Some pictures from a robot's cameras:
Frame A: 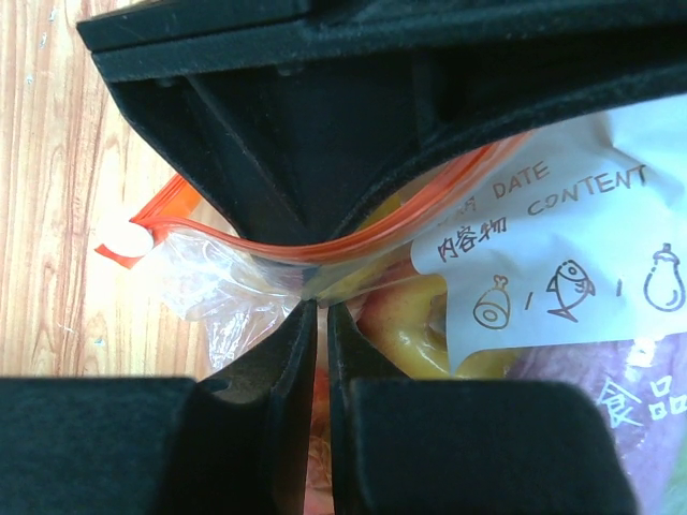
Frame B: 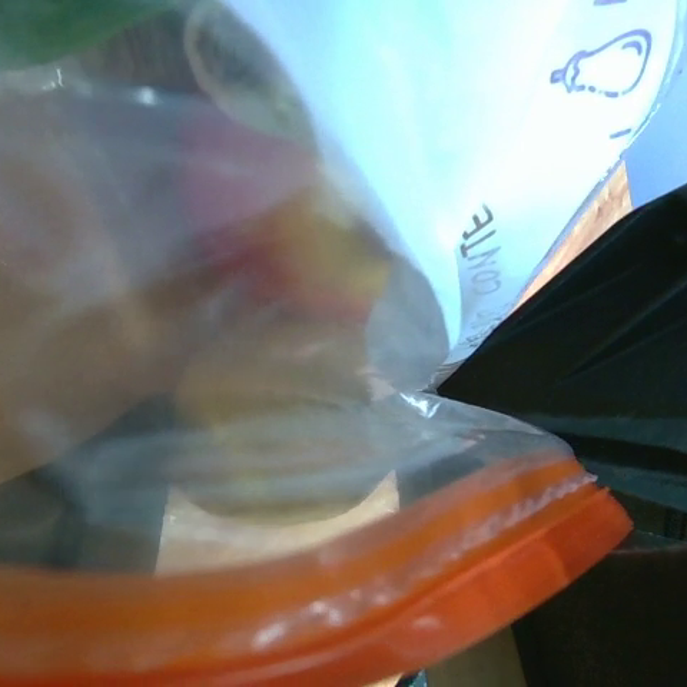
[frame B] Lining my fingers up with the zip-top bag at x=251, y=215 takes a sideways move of 0.011 meters to the left.
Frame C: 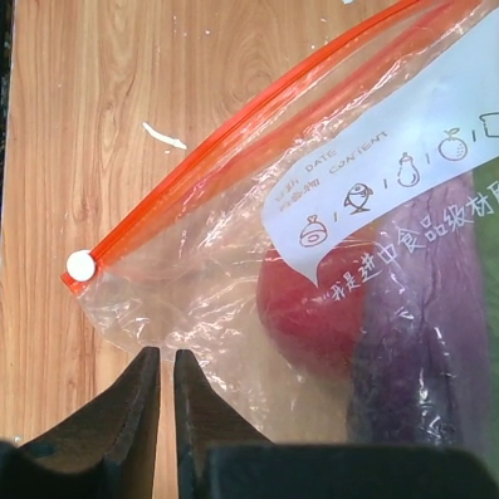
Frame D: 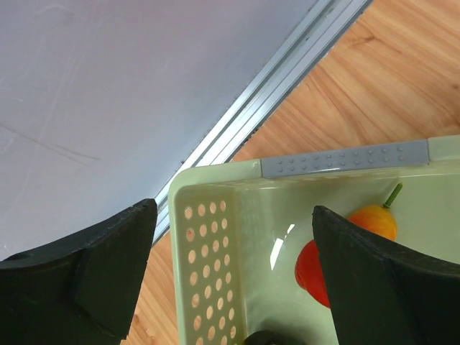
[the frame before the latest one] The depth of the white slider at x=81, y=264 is 0.257 meters.
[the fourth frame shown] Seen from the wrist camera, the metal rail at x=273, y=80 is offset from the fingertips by 0.035 meters to the right.
